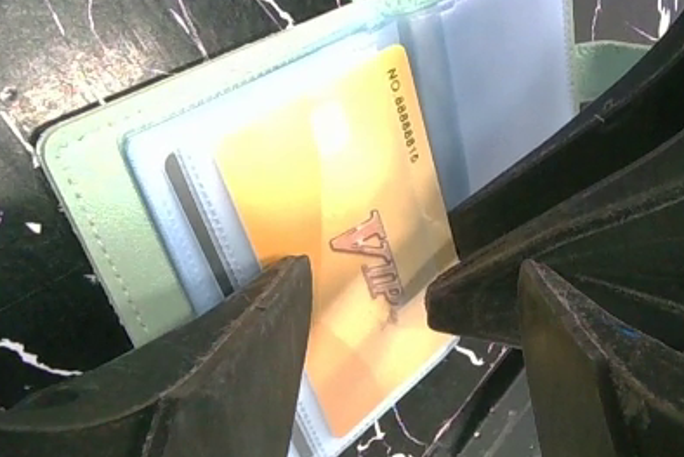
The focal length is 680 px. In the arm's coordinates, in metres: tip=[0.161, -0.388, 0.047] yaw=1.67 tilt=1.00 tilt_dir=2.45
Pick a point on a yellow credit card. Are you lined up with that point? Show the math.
Yellow credit card: at (330, 176)
Where the gripper would land if lowered vertically: (345, 256)
Gap right in the picture ~ -0.004 m
Gap up in the picture ~ 0.020 m
Picture right, in the arm's axes = (cos(yaw), sin(yaw)) = (cos(1.67), sin(1.67)) = (-0.099, 0.995)
Picture up, in the arm's axes = (-sin(yaw), cos(yaw)) = (-0.995, -0.099)
Move = gap right * picture right + gap up * picture up = -0.004 * (-0.099, 0.995) + 0.020 * (-0.995, -0.099) = (-0.020, -0.006) m
Goal = tip + move = (0.161, -0.388) + (-0.020, -0.006) = (0.141, -0.394) m
Distance to move = sqrt((-0.020)**2 + (-0.006)**2) = 0.021 m
Lined up (within 0.02 m)? 0.021 >= 0.02, so no
